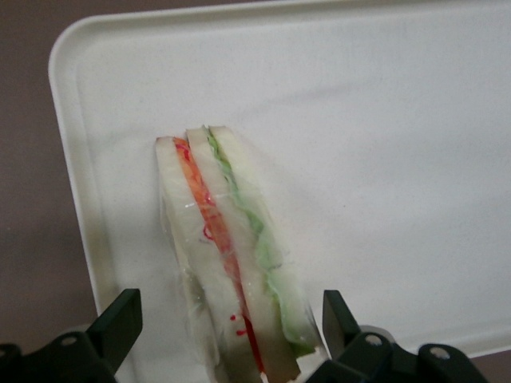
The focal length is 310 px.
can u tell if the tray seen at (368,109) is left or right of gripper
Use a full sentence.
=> With respect to the fingers, the tray seen at (368,109) is located on the right.
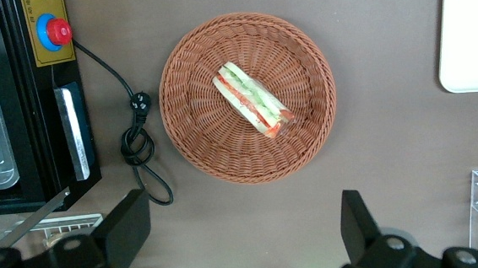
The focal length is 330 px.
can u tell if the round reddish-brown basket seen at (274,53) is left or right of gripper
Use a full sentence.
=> With respect to the fingers, the round reddish-brown basket seen at (274,53) is located on the right.
